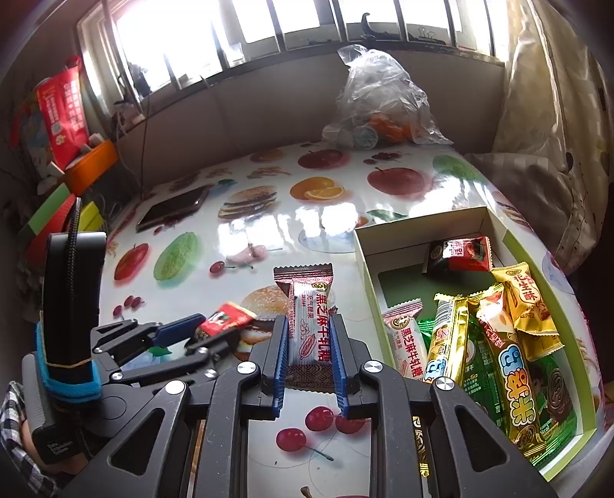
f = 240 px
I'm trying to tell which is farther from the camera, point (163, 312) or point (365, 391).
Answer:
point (163, 312)
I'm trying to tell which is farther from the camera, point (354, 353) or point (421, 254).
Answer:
point (421, 254)
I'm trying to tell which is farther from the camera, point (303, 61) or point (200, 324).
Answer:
point (303, 61)
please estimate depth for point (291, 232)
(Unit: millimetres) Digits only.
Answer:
272
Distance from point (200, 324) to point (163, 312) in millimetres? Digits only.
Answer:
81
